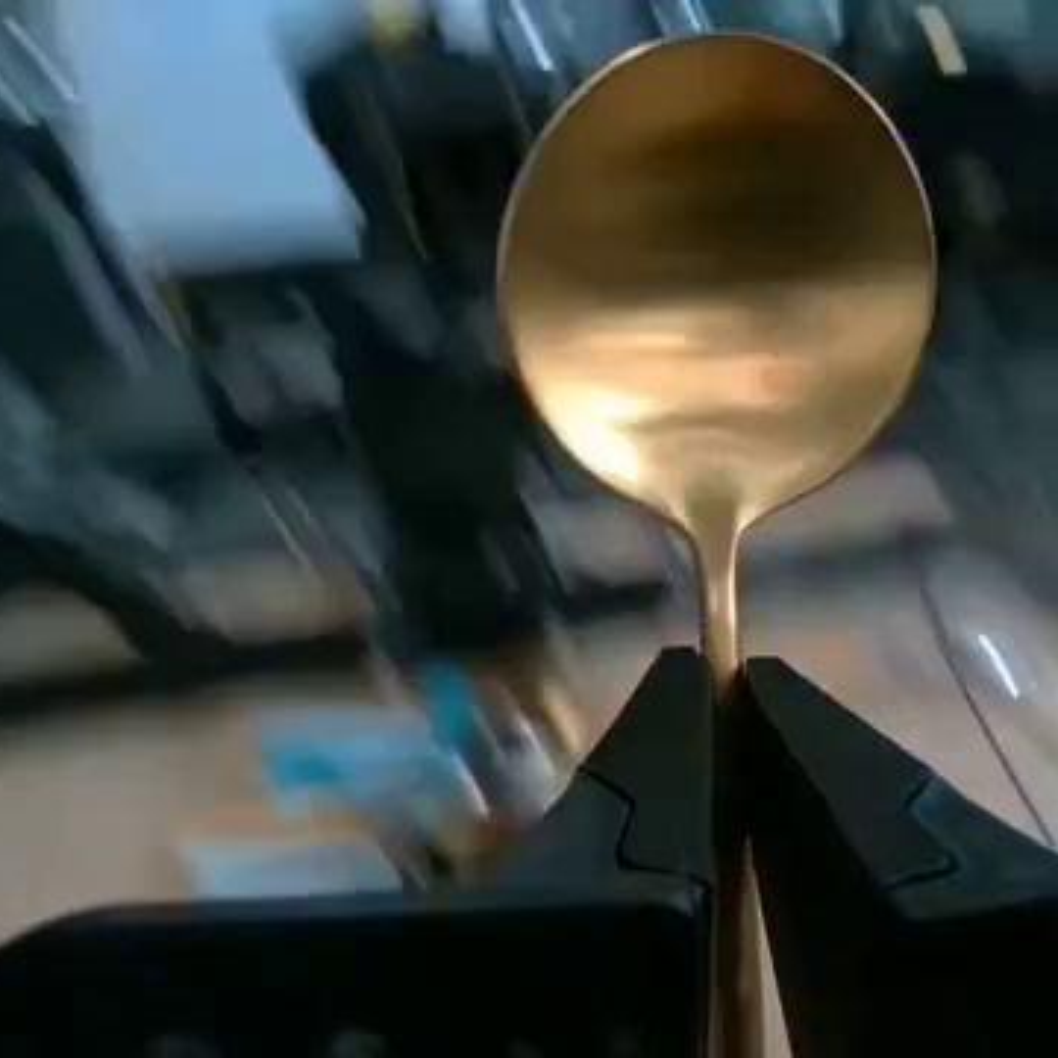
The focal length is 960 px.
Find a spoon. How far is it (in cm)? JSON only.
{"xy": [718, 268], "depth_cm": 11.4}
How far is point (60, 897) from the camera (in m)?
0.425
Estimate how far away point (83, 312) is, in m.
1.719
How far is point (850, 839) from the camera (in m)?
0.066
